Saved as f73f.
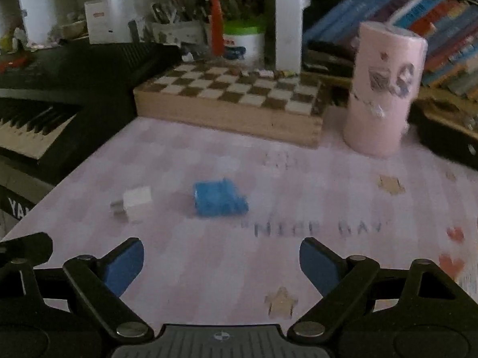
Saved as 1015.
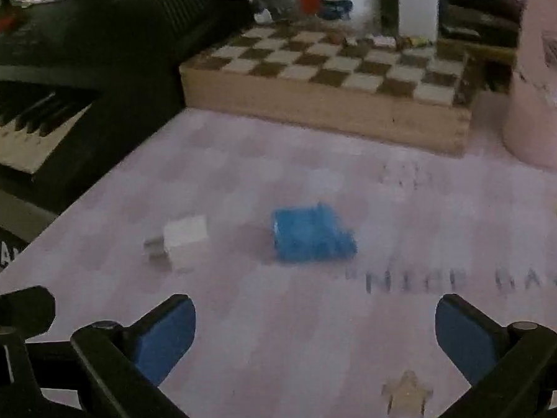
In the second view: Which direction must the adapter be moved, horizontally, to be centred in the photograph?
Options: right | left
right
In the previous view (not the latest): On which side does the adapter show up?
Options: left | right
left
